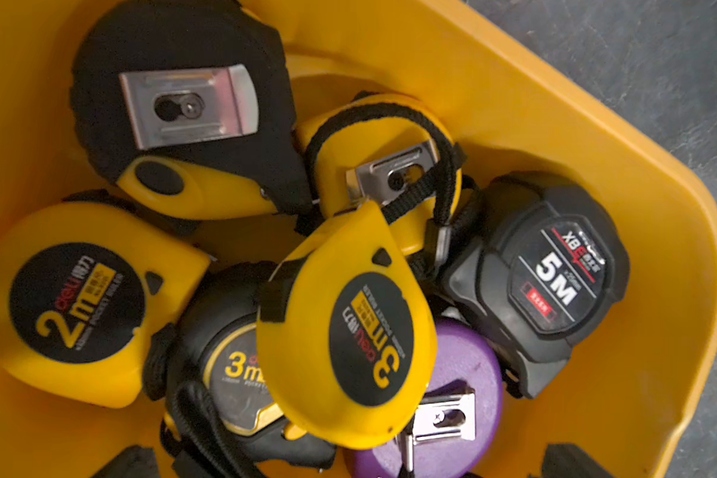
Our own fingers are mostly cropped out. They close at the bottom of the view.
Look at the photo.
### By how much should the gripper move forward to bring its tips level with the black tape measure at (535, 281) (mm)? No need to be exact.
Moving straight along its axis, the tool tip reaches the level of the black tape measure at (535, 281) after 67mm.

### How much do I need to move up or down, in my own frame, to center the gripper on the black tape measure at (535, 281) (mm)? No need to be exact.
From the hand camera's perspective, the black tape measure at (535, 281) is offset from the gripper centerline by 9mm up.

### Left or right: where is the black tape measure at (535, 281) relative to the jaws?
In this image, the black tape measure at (535, 281) sits on the gripper's right.

